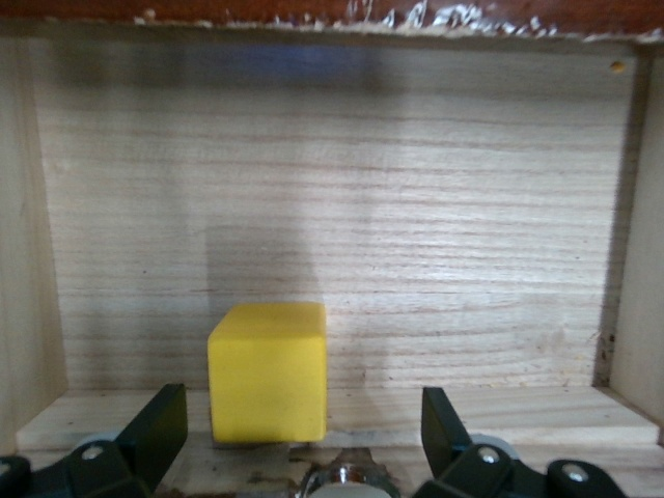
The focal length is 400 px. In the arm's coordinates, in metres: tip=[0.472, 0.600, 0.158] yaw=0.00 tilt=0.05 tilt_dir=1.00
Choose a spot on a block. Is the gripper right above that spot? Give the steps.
Block: at (268, 371)
Where the gripper would land: (308, 394)
Offset right in the image ≈ -0.016 m
Offset up in the image ≈ 0.011 m
Image right, in the arm's axes = (cos(yaw), sin(yaw)) = (cos(0.00), sin(0.00)) = (1.000, 0.000)
Image up, in the arm's axes = (-sin(yaw), cos(yaw)) = (0.000, 1.000)
Move = offset right * image right + offset up * image up = -0.016 * (1.000, 0.000) + 0.011 * (0.000, 1.000) = (-0.016, 0.011) m
Target = tip + move = (0.472, 0.600) + (-0.016, 0.011) = (0.456, 0.611) m
Distance to move = sqrt((-0.016)^2 + 0.011^2) = 0.019 m
Lined up (within 0.02 m)? 0.019 < 0.02, so yes
